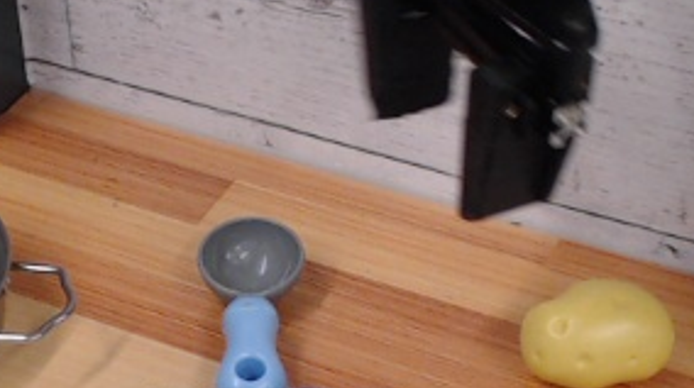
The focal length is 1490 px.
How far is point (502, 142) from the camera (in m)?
0.377
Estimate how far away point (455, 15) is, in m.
0.394
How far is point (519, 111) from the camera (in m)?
0.372
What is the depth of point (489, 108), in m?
0.372
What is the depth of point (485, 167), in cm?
38.6
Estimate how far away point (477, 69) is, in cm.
37.4
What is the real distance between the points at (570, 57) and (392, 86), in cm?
9.0
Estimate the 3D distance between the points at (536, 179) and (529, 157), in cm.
0.9
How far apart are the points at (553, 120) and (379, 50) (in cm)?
7.9
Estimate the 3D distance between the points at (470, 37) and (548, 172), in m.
0.042
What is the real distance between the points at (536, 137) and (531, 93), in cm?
2.6
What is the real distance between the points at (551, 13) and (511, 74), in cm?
1.7
